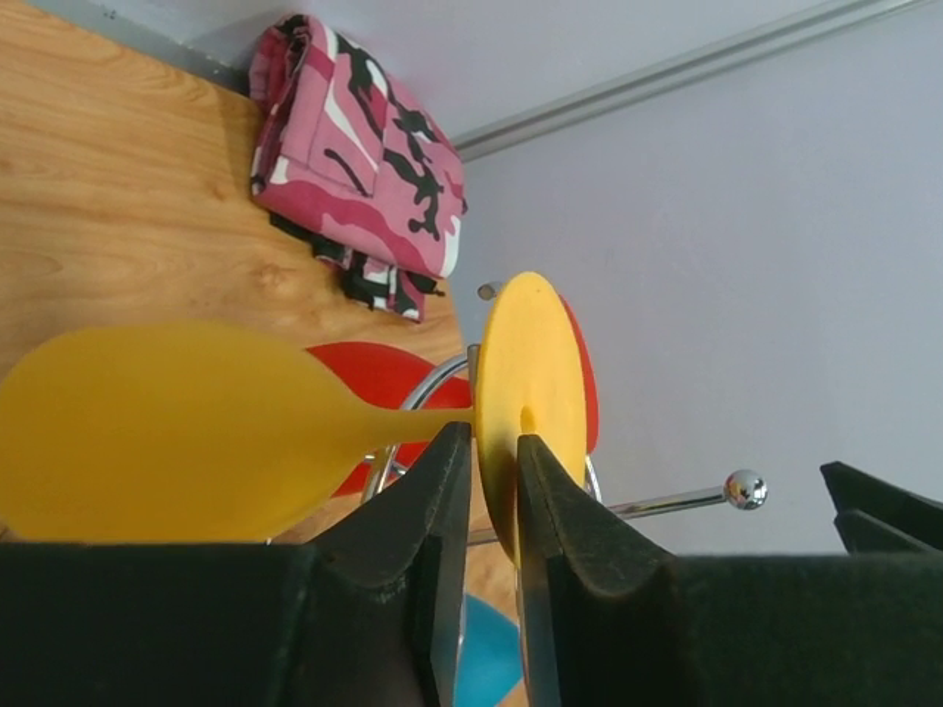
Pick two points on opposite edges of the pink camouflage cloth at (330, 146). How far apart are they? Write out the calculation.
Actual size ~ 24.8 cm
Endpoints: (250, 70), (453, 264)
Size in the image = sqrt((453 - 250)**2 + (264 - 70)**2) = 281 px
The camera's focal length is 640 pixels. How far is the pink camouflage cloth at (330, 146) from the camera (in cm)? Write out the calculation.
Distance from the camera = focal length * actual size / size in the image = 640 * 24.8 / 281 = 56.5 cm
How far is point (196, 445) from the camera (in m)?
0.174
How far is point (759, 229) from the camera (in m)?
0.767
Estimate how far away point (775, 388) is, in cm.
78.1
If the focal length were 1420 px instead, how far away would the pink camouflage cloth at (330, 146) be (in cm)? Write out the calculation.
Distance from the camera = focal length * actual size / size in the image = 1420 * 24.8 / 281 = 125.3 cm
